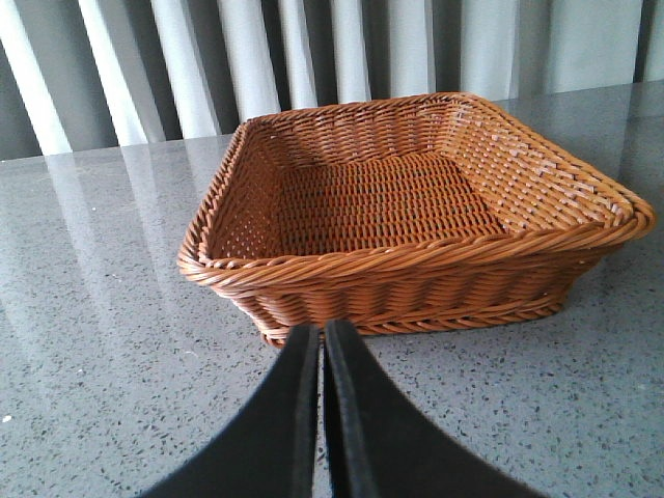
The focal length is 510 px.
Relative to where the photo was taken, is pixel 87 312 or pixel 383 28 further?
pixel 383 28

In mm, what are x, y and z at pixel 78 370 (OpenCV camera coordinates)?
(-148, 84, 298)

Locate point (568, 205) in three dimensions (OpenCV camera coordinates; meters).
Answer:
(0.142, -0.012, 0.309)

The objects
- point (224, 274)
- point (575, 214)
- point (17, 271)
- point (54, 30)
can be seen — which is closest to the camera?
point (224, 274)

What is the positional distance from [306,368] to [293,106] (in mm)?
704

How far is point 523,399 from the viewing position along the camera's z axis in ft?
0.789

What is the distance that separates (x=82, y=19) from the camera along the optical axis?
0.713 m

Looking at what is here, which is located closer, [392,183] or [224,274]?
[224,274]

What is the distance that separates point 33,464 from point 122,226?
10.76 inches

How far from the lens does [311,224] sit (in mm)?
416

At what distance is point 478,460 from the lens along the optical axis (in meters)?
0.064

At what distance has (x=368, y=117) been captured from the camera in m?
0.532

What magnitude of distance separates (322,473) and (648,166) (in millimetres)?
418

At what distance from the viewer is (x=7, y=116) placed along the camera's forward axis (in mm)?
766

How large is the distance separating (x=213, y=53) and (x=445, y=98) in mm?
373

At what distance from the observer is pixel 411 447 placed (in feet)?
0.215

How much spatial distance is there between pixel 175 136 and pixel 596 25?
2.082 feet

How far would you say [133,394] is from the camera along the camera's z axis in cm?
27.4

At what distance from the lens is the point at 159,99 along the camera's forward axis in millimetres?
754

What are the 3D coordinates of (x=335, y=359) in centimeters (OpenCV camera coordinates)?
(0.1, 2.4, 9.2)

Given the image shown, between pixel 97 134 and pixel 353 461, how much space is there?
2.667 feet

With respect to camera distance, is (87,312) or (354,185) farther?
(354,185)

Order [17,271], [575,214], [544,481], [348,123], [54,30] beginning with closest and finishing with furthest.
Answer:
[544,481] → [575,214] → [17,271] → [348,123] → [54,30]
